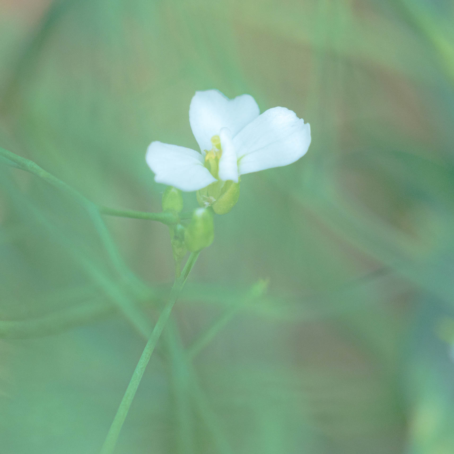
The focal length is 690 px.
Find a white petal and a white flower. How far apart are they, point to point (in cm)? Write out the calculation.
White petal: at (272, 141), depth ≈ 4.5 cm
White flower: at (229, 141), depth ≈ 4.4 cm
Offset in the image plane ≈ 0.3 cm
Depth offset = 4.5 − 4.4 = 0.1 cm
Distance = √(offset in the image plane² + depth offset²) = √(0.3² + 0.1²) = 0.3 cm
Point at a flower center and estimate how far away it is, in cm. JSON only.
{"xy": [214, 156], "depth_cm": 4.7}
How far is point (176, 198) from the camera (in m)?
0.046
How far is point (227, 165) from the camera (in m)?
0.043
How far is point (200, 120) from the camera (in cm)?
4.8
